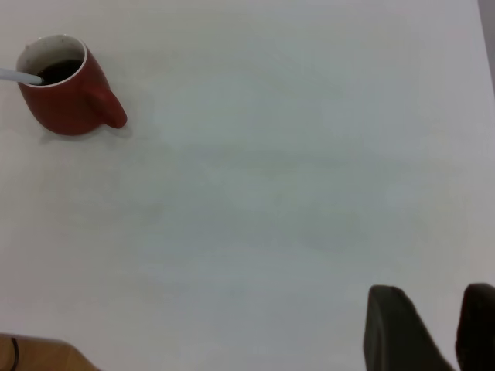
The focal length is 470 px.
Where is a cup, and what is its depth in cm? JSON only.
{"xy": [66, 97], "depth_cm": 51.6}
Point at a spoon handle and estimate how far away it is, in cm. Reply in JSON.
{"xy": [19, 76], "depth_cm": 49.3}
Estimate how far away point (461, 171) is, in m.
0.548
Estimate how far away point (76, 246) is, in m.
0.509
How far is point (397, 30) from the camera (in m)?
0.657
